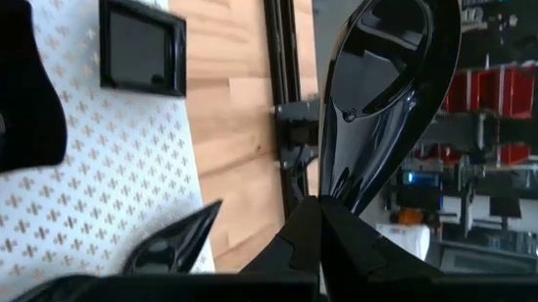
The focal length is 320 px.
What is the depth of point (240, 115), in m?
0.538
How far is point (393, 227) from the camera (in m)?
3.504
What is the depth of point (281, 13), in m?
0.609
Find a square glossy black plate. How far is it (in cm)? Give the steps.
Position in the image: (142, 31)
Endpoints: (142, 4), (142, 91)
Size in the image = 91 - 4 = 87 px
Real size ~ 6.1 cm
Distance from the camera = focal length * real size / size in the image = 320 * 6.1 / 87 = 22.4 cm
